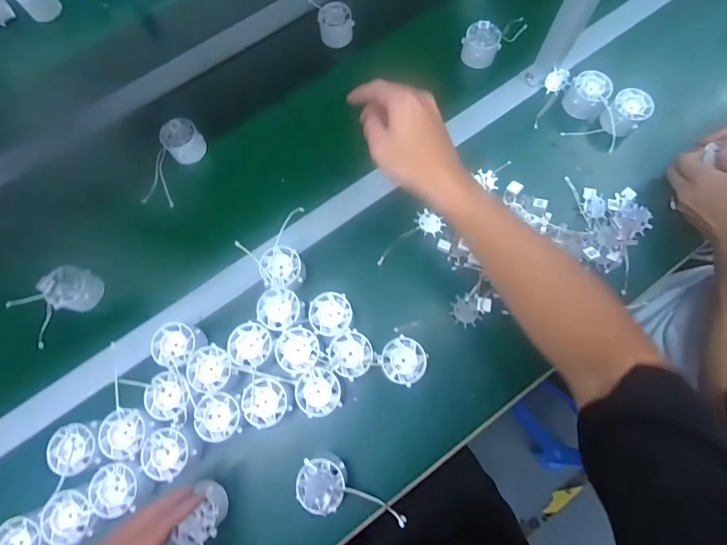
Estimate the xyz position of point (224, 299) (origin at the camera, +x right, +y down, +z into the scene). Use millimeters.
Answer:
(-176, 35, 471)

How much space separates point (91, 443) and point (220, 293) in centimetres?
20.6

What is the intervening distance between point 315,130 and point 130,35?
44.1 cm

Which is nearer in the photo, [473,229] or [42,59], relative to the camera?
[473,229]

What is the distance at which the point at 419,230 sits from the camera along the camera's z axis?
1.550 feet

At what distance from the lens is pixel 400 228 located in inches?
18.74

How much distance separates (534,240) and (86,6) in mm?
833

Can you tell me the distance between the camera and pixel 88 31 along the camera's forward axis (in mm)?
677

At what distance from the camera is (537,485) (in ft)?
3.33

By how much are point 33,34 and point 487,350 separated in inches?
35.57

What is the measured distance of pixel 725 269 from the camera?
15.97 inches

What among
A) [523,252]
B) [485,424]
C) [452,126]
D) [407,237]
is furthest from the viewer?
[452,126]

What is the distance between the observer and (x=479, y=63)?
1.791ft

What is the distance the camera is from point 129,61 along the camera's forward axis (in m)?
0.74

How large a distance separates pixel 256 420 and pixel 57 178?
0.60 metres

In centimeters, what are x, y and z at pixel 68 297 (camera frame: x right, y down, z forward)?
(-35.7, 3.0, 44.9)

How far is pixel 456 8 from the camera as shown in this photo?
23.70 inches

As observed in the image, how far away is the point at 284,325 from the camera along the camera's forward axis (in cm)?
43.4

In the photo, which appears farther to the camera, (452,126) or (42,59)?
(42,59)

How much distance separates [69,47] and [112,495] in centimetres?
77.0

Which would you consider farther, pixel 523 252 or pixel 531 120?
pixel 531 120

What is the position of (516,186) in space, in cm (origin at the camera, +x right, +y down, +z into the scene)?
(19.4, -10.9, 47.0)

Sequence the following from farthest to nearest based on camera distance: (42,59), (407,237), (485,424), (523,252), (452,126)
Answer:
(42,59)
(452,126)
(407,237)
(485,424)
(523,252)
